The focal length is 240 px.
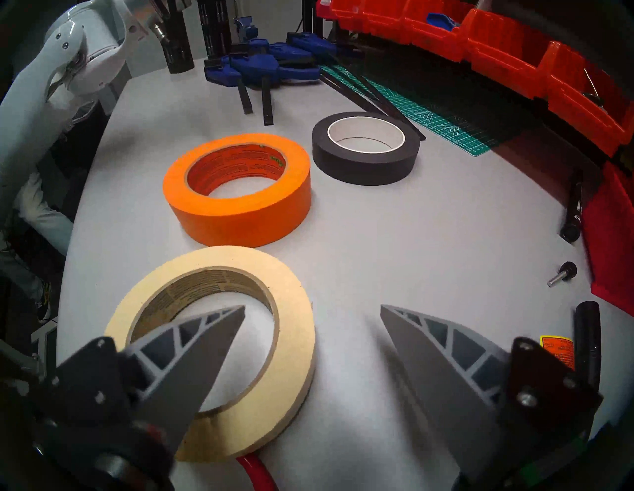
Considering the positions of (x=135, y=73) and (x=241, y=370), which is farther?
(x=135, y=73)

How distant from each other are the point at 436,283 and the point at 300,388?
11.6 cm

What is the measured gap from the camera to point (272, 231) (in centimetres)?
17.8

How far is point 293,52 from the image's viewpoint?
18.21 inches

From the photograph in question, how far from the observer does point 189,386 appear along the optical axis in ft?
0.242

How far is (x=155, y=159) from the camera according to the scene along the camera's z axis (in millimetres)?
273

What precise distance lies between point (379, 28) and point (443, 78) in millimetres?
208

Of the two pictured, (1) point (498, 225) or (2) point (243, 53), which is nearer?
(1) point (498, 225)

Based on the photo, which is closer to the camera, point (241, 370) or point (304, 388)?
point (304, 388)

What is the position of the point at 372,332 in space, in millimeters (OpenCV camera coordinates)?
(36, 54, 142)

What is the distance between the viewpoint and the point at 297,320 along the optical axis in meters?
0.118

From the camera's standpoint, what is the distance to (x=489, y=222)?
19.7cm

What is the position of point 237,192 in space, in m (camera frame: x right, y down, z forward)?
(-0.072, -0.048, 0.225)

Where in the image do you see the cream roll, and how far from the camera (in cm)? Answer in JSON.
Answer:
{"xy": [294, 330], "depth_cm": 11.5}

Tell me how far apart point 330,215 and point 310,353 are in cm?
12.2

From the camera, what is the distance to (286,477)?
0.097 m

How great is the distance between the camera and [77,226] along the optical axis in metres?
0.205

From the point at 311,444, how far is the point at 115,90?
97.28 inches
